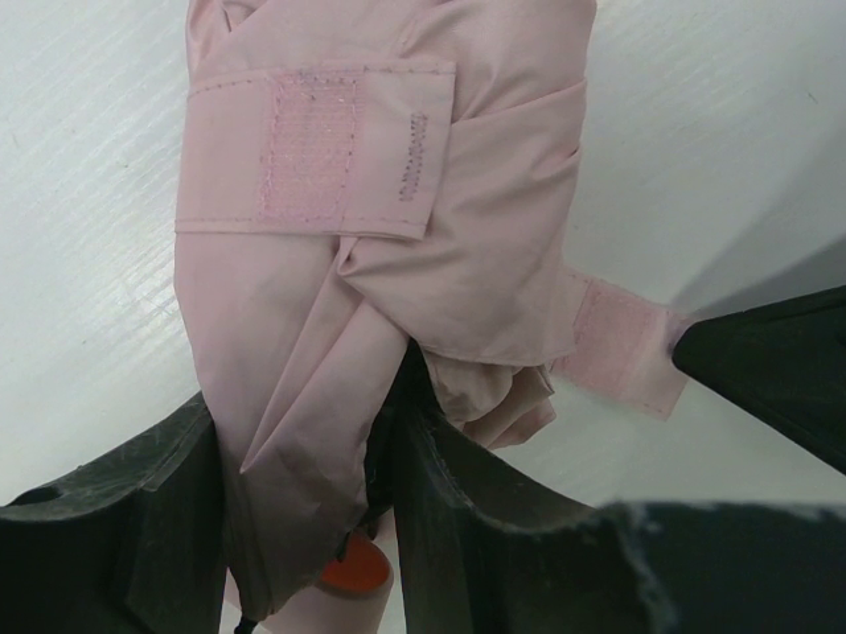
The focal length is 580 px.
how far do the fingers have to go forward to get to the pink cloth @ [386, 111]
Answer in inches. 0.3 inches.
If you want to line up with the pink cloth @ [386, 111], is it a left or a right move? Right.
